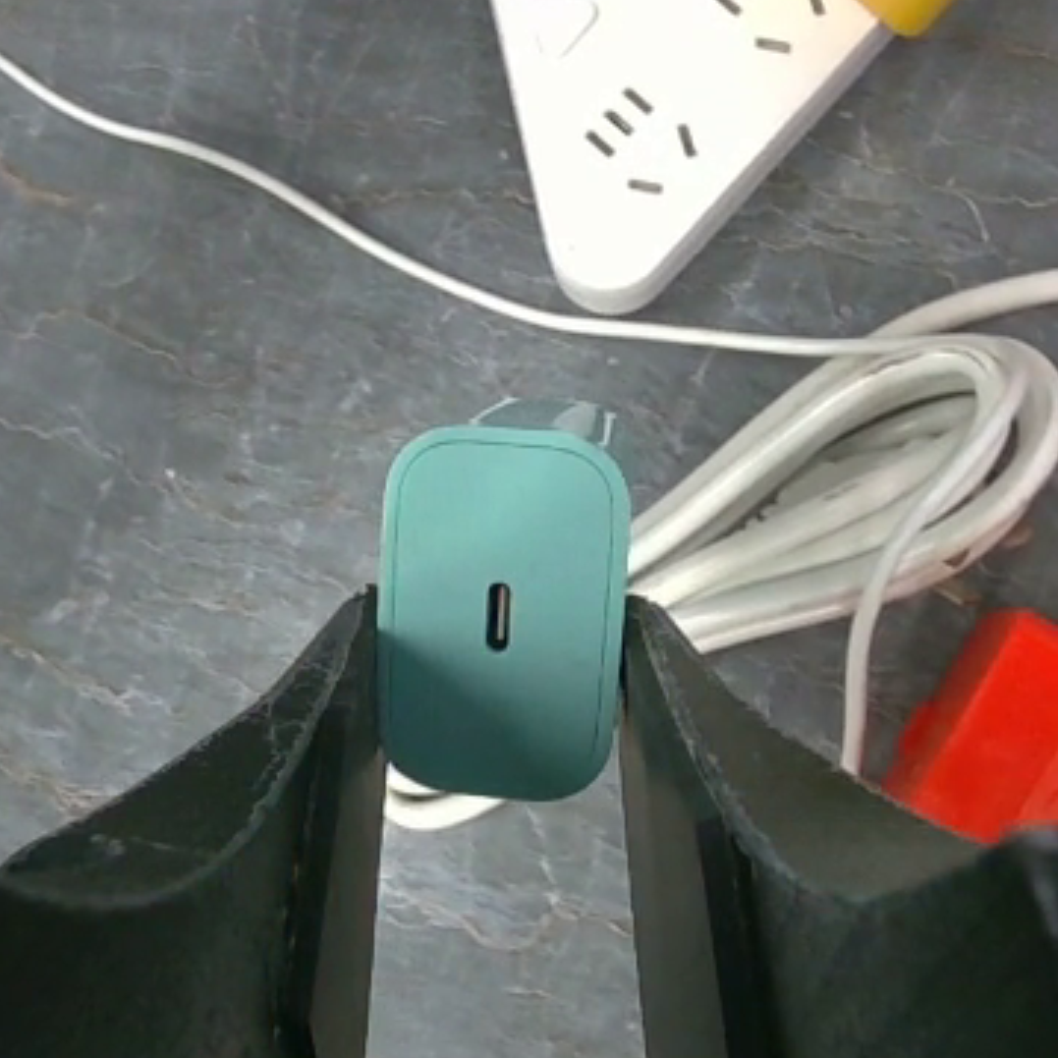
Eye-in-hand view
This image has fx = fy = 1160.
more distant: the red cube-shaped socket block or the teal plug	red cube-shaped socket block
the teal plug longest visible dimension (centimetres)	4.2
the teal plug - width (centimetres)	2.8
